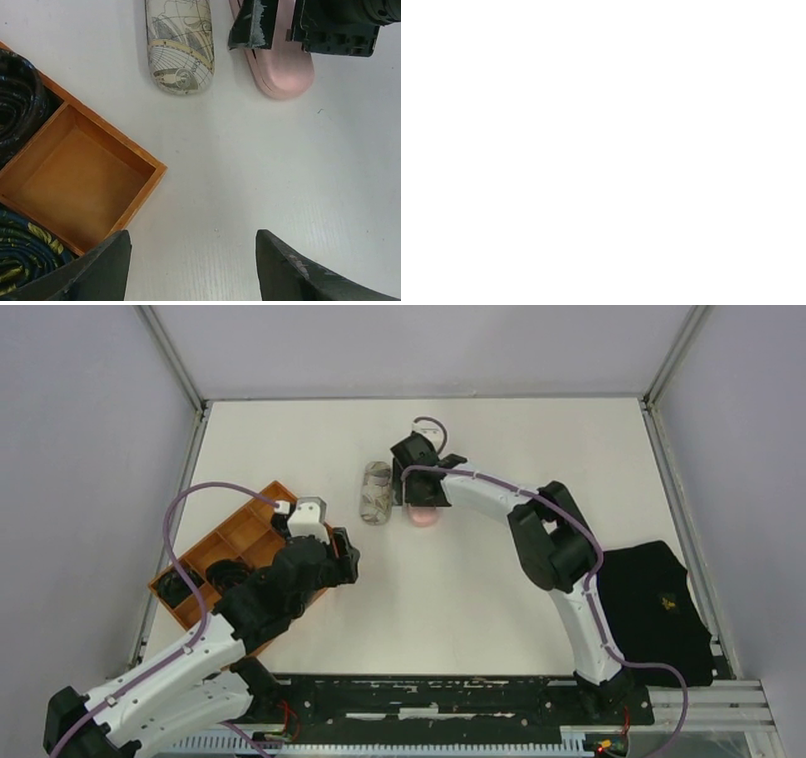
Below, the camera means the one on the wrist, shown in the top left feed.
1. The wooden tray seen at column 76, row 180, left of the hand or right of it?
left
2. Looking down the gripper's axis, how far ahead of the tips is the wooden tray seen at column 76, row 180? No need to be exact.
approximately 10 centimetres
